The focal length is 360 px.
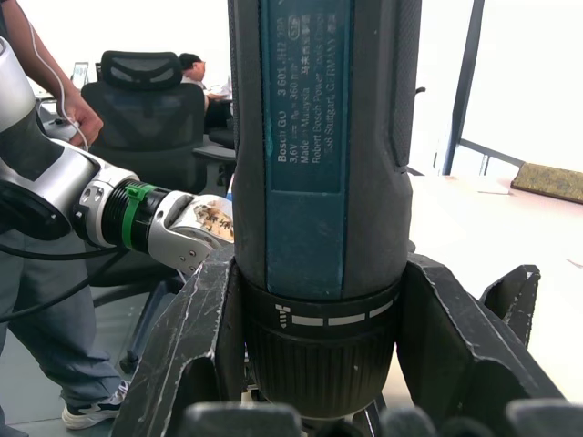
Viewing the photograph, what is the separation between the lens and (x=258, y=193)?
0.217ft

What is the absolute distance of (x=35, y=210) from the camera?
0.262 meters

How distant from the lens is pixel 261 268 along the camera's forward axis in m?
0.071

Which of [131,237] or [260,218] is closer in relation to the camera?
[260,218]

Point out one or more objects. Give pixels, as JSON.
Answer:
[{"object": "person", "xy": [40, 300]}, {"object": "office chair", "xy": [149, 110]}]

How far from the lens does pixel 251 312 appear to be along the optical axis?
76mm

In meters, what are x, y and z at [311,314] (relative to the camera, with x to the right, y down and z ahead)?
(0.003, 0.019, 0.070)

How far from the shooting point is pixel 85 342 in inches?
33.08

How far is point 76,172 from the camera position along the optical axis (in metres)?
0.282

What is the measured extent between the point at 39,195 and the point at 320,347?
0.275m

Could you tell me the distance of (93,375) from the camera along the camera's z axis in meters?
0.875

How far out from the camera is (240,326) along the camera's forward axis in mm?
77

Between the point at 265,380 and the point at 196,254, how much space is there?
187mm

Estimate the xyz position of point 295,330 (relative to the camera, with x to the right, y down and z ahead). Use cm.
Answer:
(0.0, 2.2, 7.2)

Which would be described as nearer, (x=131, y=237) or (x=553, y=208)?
(x=131, y=237)

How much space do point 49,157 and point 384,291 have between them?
0.961 ft

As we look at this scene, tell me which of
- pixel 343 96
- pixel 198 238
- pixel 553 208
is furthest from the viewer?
pixel 553 208
